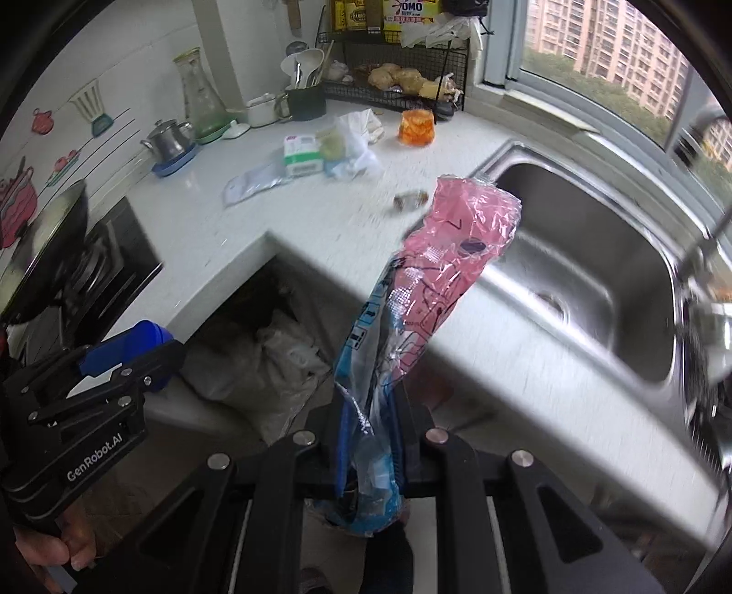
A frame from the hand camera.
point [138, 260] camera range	345 millimetres
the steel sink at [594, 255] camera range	433 millimetres
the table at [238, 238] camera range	346 millimetres
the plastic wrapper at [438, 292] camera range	122 millimetres
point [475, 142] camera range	423 millimetres
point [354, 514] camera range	86 millimetres
